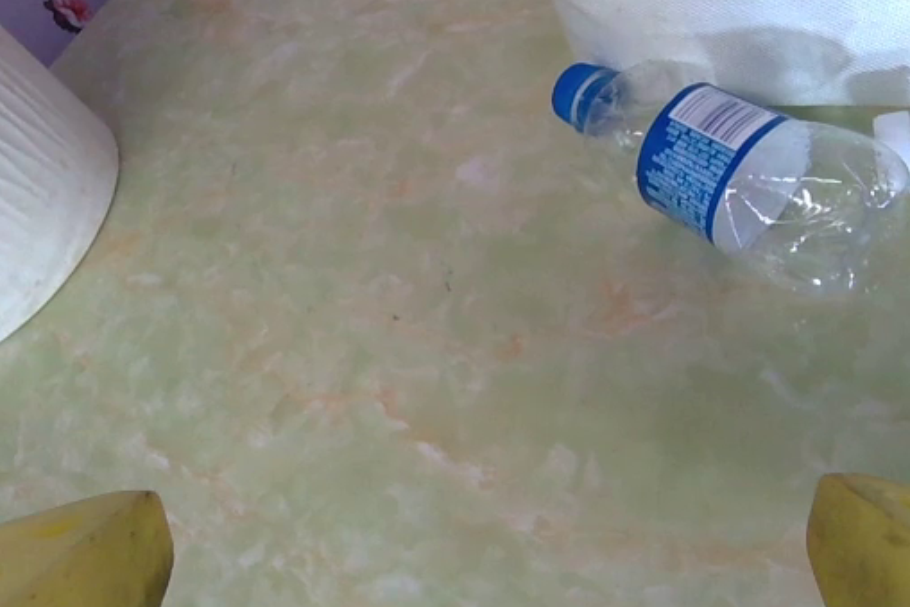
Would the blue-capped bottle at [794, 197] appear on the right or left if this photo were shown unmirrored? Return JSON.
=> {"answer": "right"}
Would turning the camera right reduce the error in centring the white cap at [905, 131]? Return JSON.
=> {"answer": "yes"}
